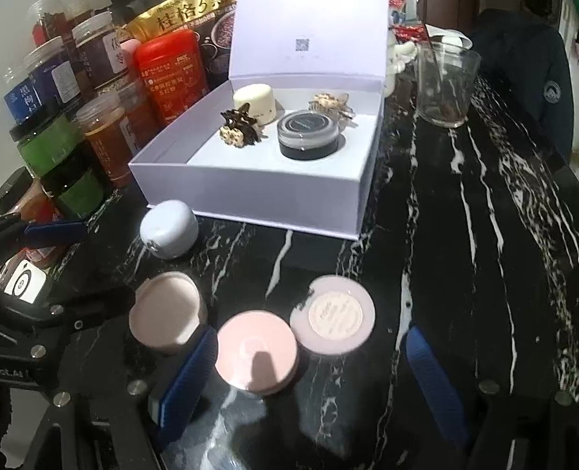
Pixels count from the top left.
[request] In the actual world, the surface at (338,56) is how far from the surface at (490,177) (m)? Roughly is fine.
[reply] 0.24 metres
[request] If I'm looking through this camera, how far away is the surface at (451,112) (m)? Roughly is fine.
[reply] 0.31 metres
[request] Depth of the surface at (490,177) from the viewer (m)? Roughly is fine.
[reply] 0.26 metres
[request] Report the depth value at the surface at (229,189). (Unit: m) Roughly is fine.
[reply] 0.23 metres
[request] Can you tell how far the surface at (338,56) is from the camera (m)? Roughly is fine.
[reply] 0.32 metres
